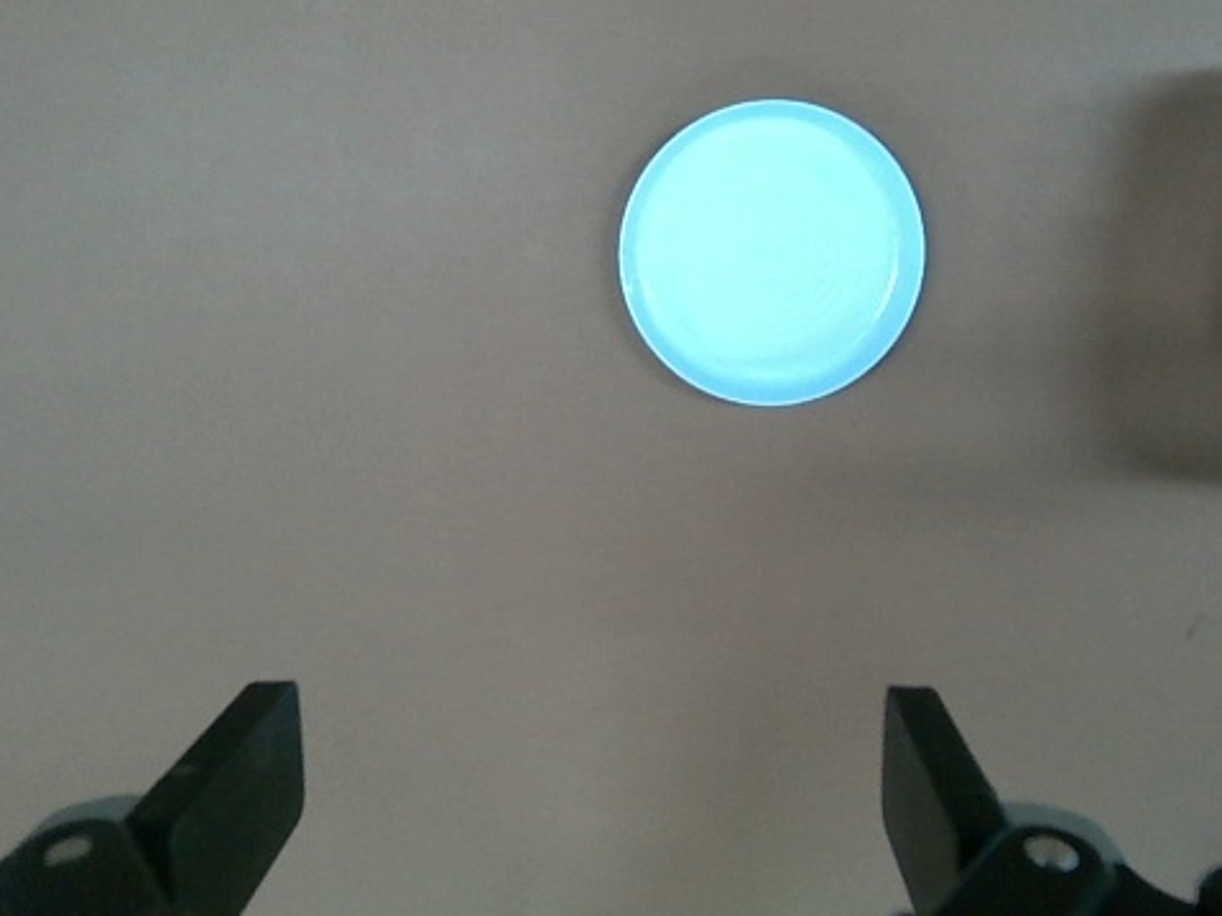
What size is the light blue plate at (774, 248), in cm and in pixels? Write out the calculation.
Actual size ≈ 18.6 cm
Opposite edges: (772, 100), (772, 404)
Size in pixels = 404 - 100 = 304 px
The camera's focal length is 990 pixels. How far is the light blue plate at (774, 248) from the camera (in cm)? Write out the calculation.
Depth = focal length * actual size / size in pixels = 990 * 18.6 / 304 = 60.6 cm
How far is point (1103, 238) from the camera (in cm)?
61.5
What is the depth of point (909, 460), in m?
0.639
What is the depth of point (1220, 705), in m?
0.655
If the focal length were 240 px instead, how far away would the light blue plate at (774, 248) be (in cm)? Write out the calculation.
Depth = focal length * actual size / size in pixels = 240 * 18.6 / 304 = 14.7 cm
